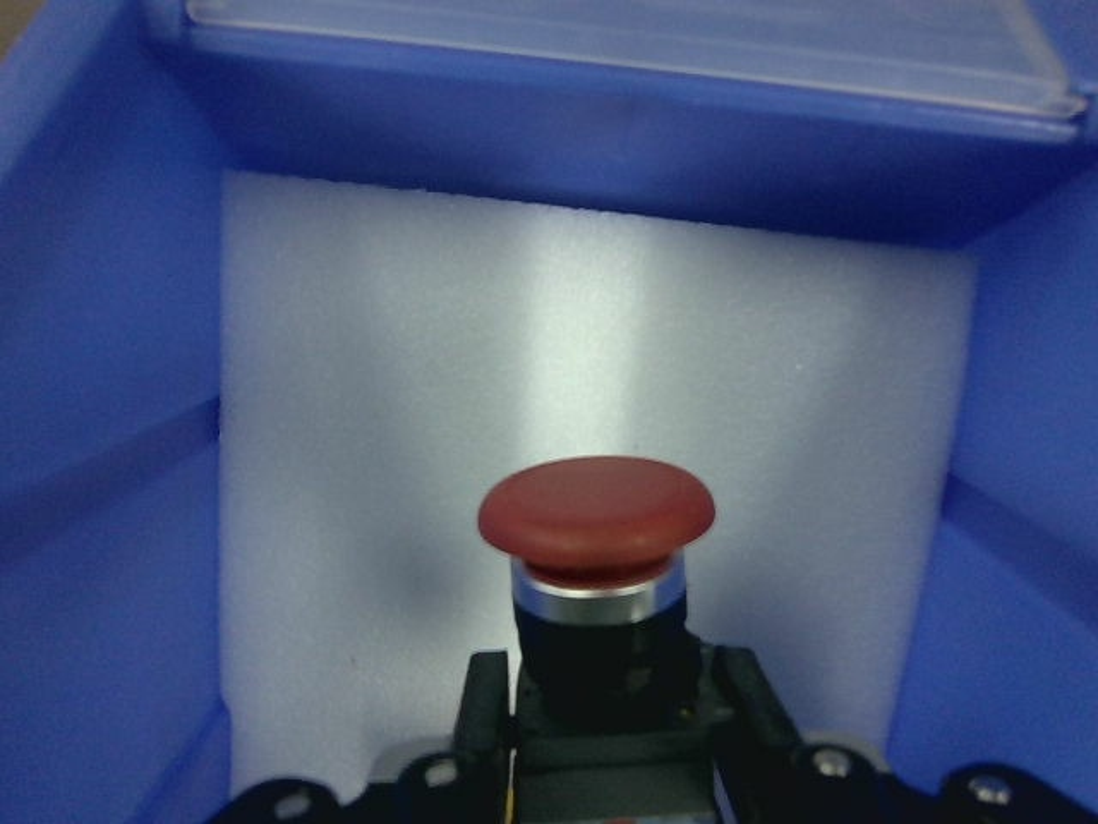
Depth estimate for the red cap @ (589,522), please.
The range from the camera to the red cap @ (589,522) is 130 mm.
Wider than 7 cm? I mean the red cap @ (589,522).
no
